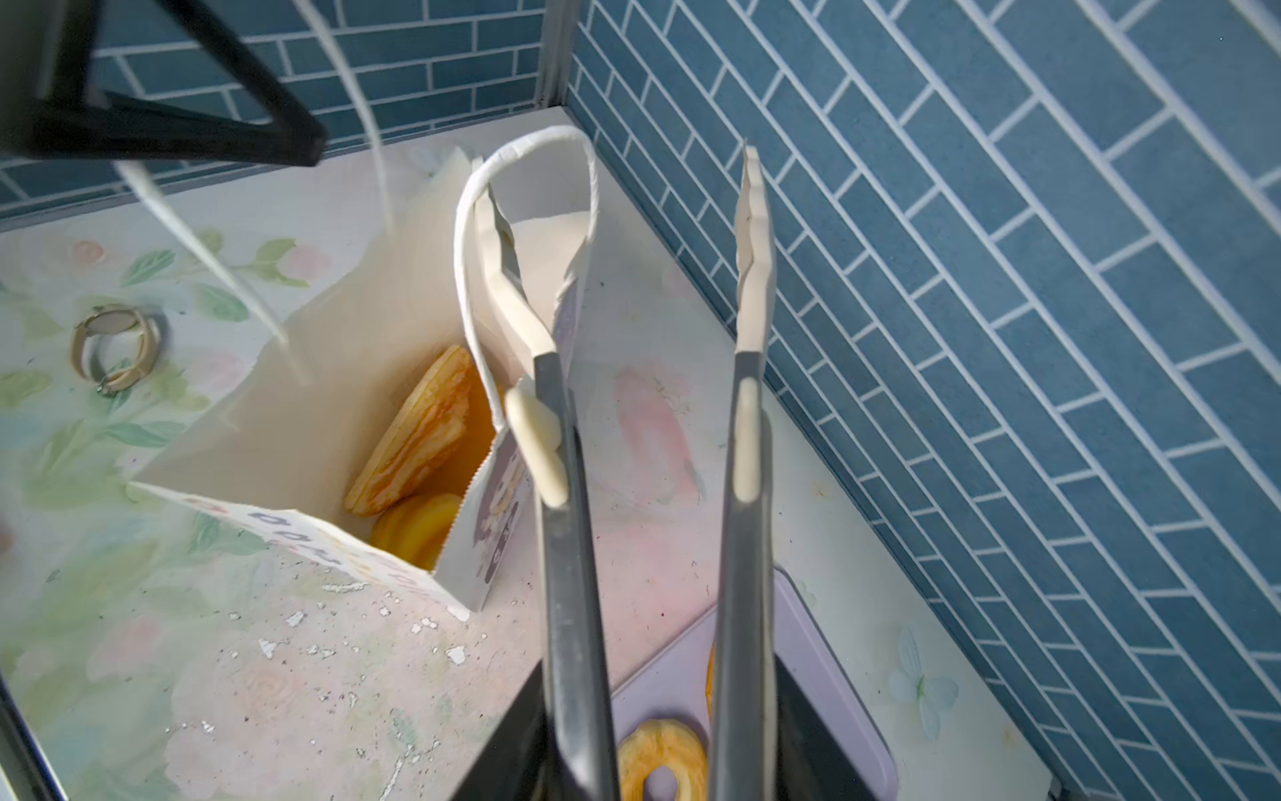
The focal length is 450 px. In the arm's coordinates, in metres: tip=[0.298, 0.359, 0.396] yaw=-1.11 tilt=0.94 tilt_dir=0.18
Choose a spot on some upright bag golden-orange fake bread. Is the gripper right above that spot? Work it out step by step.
Upright bag golden-orange fake bread: at (415, 429)
Spot straight below the gripper: (646, 678)
Offset right in the image ≈ -0.087 m
Offset up in the image ≈ 0.136 m
Image right, in the arm's axes = (cos(yaw), sin(yaw)) = (cos(-1.11), sin(-1.11)) = (0.445, -0.896)
Image up, in the arm's axes = (-sin(yaw), cos(yaw)) = (0.896, 0.445)
Move = offset right × image right + offset up × image up = -0.087 × (0.445, -0.896) + 0.136 × (0.896, 0.445) = (0.083, 0.138) m
Goal = tip + move = (0.298, 0.359) + (0.083, 0.138) = (0.381, 0.497) m
Distance to move = √(0.083² + 0.138²) = 0.161 m
Lined up (within 0.02 m)? 0.161 ≥ 0.02, so no
